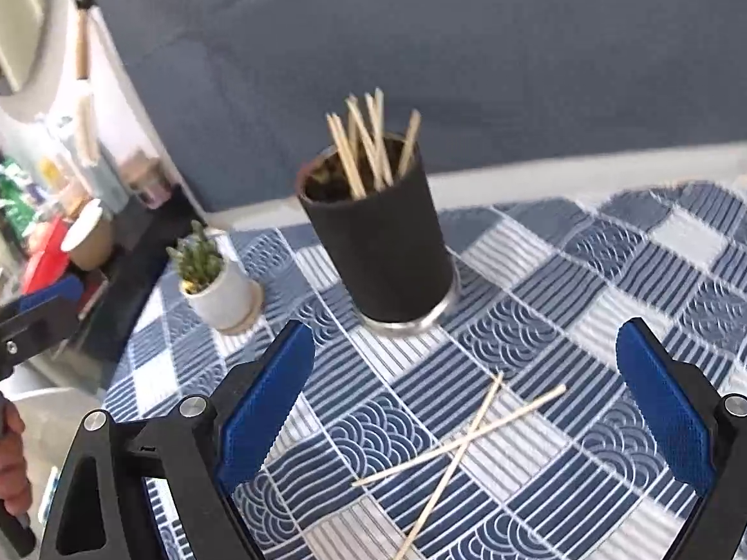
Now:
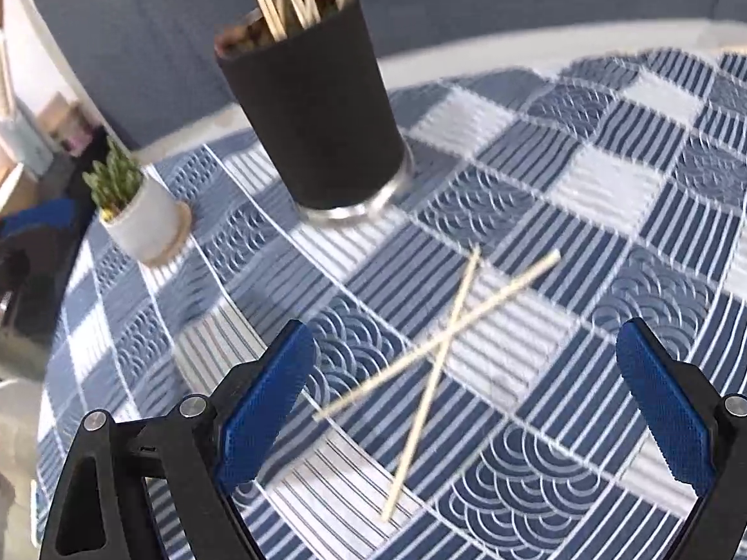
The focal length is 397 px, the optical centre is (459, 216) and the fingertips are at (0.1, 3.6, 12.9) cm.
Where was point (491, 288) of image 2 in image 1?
[507, 407]
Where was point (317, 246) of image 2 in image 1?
[371, 348]
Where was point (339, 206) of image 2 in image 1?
[393, 321]
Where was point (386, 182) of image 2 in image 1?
[434, 306]
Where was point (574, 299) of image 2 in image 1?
[571, 424]
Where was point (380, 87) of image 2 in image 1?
[435, 227]
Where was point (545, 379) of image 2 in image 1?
[535, 482]
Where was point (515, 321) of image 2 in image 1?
[521, 436]
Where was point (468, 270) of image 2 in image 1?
[491, 389]
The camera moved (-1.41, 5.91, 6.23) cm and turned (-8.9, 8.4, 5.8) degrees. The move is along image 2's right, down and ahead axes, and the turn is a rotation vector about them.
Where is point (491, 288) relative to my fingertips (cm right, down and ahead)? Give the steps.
In image 1: (507, 407)
Lens distortion: too large to triangulate
Depth ≈ 26.2 cm
Right of the camera = (x − centre x) × depth / focal length = (491 − 459) × 26.2 / 397 = 2.1 cm
Down from the camera = (y − centre y) × depth / focal length = (288 − 216) × 26.2 / 397 = 4.8 cm
Offset = (right, down, depth) − fingertips = (2.1, 4.8, 26.2) − (0.1, 3.6, 12.9) = (2.0, 1.2, 13.3) cm
If I closed now, would that point be between the fingertips? no
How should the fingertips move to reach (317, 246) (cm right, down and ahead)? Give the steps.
In image 1: (371, 348)
Lens distortion: too large to triangulate
Depth ≈ 30.3 cm
Right of the camera ≈ -11.3 cm
Down from the camera ≈ 2.4 cm
Offset = (right, down, depth) − fingertips = (-11.3, 2.4, 30.3) − (0.1, 3.6, 12.9) = (-11.4, -1.2, 17.4) cm
If I closed now, would that point be between the fingertips? no
